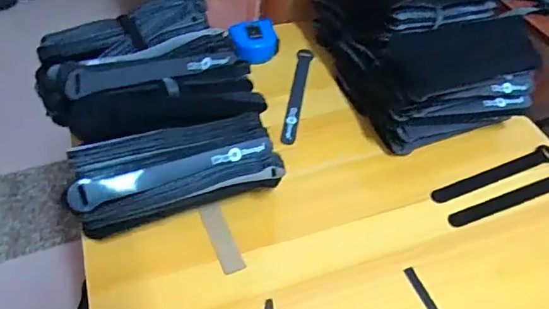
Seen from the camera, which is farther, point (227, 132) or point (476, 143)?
point (476, 143)

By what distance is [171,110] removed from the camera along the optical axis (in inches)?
18.75

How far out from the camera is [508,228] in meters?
0.53

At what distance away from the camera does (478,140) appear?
62.2 centimetres

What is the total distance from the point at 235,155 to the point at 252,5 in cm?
46.5

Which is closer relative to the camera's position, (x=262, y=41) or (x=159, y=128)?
(x=159, y=128)

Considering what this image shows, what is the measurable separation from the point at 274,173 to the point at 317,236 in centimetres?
9.8

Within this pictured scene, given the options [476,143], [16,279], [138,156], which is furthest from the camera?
[16,279]

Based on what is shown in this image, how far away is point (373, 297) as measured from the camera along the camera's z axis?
0.46m

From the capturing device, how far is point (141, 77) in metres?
0.46

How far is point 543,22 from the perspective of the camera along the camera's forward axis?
2.504 ft

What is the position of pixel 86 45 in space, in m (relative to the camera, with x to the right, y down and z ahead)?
(-0.221, -0.129, 0.542)

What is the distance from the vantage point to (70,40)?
0.54 m

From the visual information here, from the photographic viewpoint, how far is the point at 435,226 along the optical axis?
0.52 metres

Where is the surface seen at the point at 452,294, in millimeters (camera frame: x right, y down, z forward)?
(182, 143, 472)

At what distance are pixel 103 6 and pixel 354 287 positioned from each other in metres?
1.57

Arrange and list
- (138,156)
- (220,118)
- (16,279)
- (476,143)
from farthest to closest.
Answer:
(16,279), (476,143), (220,118), (138,156)

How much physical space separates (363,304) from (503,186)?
0.25 meters

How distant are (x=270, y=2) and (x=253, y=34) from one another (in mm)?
184

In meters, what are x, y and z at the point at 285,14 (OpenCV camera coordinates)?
(0.019, -0.247, 0.811)

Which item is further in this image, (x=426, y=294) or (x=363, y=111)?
(x=363, y=111)

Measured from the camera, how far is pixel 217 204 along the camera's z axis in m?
0.51

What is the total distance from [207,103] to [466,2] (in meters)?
0.41
